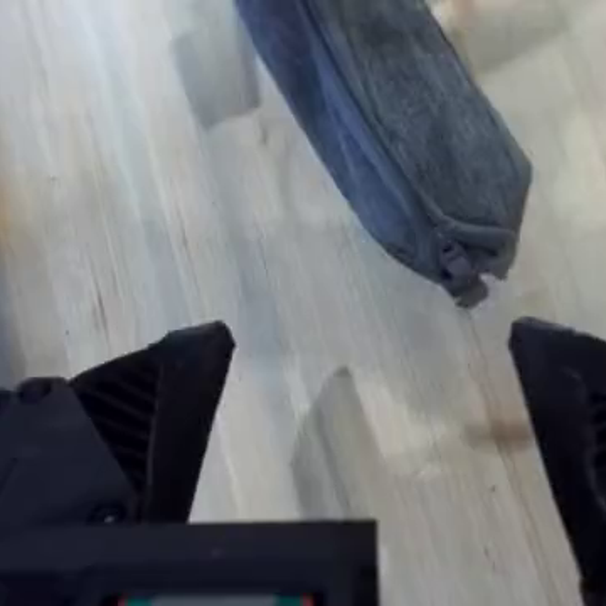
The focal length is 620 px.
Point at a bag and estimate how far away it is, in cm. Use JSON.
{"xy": [418, 150], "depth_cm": 25.6}
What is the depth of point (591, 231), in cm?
30.8
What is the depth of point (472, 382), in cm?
31.5
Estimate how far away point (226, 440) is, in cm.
34.1
